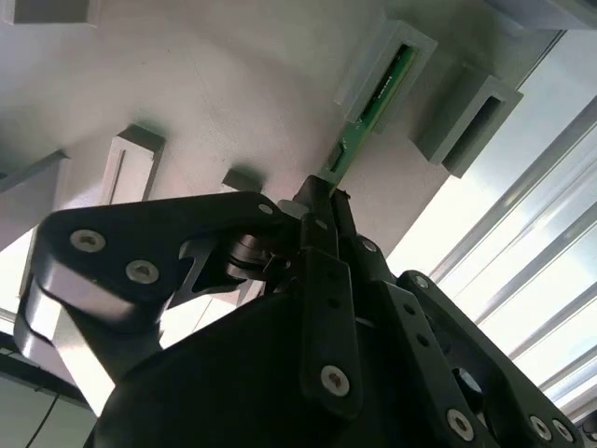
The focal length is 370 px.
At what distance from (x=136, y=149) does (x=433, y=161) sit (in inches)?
4.74

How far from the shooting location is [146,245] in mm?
81

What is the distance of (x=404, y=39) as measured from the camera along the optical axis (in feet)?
0.398

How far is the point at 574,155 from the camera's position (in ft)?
0.537

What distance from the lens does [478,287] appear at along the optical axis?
0.667 ft

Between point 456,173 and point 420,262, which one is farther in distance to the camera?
point 420,262

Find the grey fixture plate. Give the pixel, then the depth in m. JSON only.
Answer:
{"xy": [233, 84], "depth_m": 0.147}

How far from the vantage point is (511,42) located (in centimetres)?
13.6

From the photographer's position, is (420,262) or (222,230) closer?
(222,230)

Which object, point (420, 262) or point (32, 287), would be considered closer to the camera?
point (32, 287)

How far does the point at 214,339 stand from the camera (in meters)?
0.071

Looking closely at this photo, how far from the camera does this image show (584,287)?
199mm

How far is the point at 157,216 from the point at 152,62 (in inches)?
3.33

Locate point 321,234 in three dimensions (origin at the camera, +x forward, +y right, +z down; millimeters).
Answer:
(118, 8, 4)

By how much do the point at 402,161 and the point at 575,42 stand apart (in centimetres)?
7.8

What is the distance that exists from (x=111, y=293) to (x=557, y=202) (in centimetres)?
19.4

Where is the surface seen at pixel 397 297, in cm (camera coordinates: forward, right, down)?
(9.9, 2.7, 2.0)

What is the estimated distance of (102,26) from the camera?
0.139 metres
